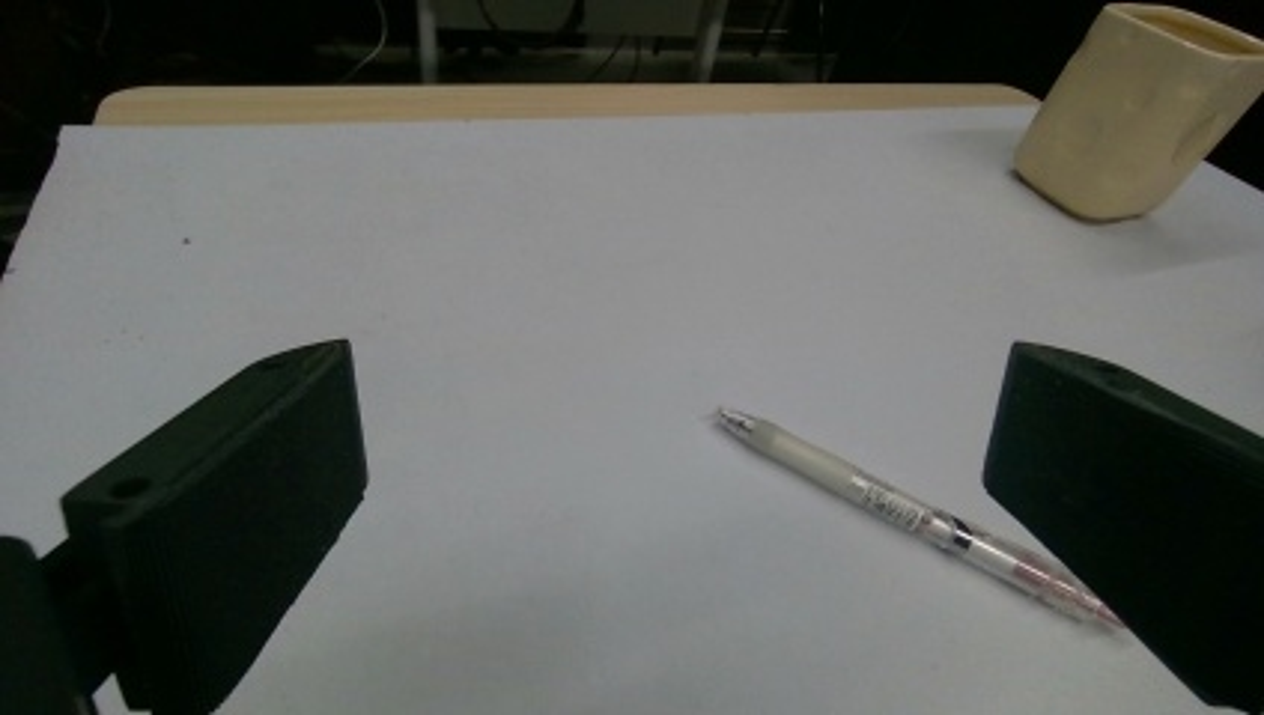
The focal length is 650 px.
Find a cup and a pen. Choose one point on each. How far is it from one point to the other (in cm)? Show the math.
Cup: pixel (1155, 87), depth: about 37.3 cm
Pen: pixel (997, 558), depth: about 21.6 cm
Offset in the image plane: about 28.8 cm
Depth offset = 37.3 - 21.6 = 15.7 cm
Straight-line distance = sqrt(offset in the image plane^2 + depth offset^2) = sqrt(28.8^2 + 15.7^2) = 32.8 cm
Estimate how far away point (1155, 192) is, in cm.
42.3
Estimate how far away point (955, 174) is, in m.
0.447
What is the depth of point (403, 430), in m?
0.227
